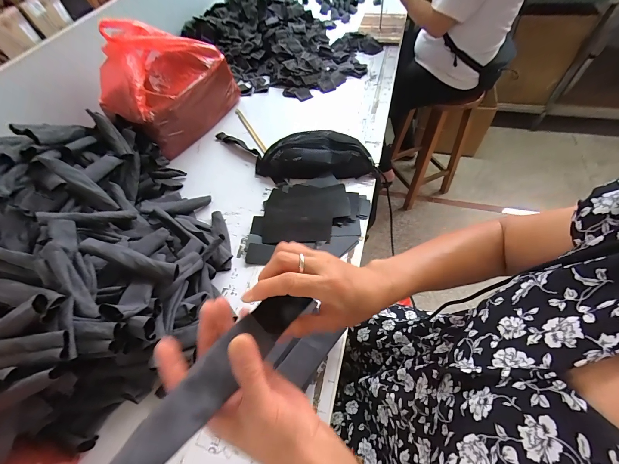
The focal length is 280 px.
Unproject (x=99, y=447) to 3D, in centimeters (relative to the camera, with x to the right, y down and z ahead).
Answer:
(-32.4, 33.2, 43.0)

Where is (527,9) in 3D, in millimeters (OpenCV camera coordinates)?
(861, -878, 1101)

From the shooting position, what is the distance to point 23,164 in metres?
0.54

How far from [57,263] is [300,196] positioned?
0.43 m

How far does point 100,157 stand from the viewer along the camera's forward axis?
653 millimetres

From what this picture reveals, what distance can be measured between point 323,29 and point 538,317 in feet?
4.37

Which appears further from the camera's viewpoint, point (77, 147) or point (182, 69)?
point (182, 69)

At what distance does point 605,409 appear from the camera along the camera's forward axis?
0.17 metres

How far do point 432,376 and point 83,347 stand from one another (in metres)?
0.45

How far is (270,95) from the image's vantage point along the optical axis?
3.131ft

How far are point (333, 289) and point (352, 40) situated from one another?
1168 millimetres

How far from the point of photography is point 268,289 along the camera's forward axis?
248 mm

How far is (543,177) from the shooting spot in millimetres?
1773

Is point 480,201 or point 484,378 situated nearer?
point 484,378

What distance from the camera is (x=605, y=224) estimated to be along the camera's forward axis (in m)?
0.25

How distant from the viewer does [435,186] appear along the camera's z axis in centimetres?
166.4

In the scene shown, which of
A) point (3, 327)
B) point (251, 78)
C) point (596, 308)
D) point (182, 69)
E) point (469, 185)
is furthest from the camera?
point (469, 185)

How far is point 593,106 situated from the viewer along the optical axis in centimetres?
162.4

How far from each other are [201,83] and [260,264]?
52.5 centimetres

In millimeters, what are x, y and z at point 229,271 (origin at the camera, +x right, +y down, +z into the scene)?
(-167, 83, 585)

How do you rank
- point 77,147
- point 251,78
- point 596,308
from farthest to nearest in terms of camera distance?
point 251,78 → point 77,147 → point 596,308

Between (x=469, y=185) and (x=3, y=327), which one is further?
(x=469, y=185)

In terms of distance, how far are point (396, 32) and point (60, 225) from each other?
1.31 m
